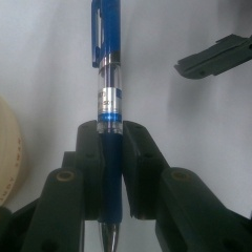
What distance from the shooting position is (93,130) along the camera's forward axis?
0.094 m

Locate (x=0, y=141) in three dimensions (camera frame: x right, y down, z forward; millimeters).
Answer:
(-59, 7, 100)

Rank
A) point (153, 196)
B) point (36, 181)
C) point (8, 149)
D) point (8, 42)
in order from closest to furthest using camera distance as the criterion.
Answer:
point (153, 196) → point (8, 149) → point (36, 181) → point (8, 42)

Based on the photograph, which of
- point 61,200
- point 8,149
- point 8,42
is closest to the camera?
point 61,200

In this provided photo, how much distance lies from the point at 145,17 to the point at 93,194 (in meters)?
0.177

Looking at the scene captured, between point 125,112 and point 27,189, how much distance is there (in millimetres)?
88

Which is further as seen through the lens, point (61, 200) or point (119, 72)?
point (119, 72)

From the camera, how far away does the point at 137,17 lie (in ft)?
0.662

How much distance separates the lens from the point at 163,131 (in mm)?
175

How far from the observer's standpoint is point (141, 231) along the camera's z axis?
0.150 metres

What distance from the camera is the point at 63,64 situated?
0.570 feet

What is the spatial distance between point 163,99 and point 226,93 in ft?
0.173

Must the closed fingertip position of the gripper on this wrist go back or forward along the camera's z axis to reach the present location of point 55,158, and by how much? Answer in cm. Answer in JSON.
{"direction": "forward", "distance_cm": 3.8}

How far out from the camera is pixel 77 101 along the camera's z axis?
0.549ft

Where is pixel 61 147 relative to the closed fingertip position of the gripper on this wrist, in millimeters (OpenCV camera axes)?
(-36, 8, 41)

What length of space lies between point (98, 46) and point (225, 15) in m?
0.171

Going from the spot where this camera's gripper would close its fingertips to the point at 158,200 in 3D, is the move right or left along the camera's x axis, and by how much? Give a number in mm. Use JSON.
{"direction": "right", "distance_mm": 20}

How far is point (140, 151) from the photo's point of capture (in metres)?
0.082

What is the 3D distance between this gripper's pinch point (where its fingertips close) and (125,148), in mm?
24

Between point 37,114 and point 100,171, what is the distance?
0.102 metres

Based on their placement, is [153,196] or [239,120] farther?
[239,120]

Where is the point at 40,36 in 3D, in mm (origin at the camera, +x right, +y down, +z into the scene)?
(-69, -73, 177)

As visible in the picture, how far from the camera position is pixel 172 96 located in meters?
0.185

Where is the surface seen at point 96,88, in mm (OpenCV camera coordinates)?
(-23, -29, 173)

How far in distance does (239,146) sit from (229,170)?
21 millimetres

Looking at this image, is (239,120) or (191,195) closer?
(191,195)

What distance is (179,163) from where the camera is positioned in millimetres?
170
